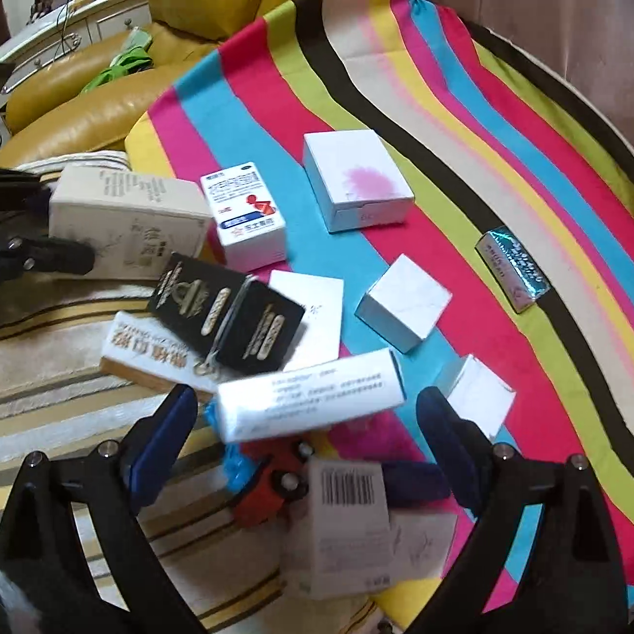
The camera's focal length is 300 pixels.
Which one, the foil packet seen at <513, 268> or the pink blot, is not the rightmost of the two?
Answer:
the pink blot
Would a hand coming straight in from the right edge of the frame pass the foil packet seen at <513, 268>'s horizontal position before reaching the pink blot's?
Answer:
yes
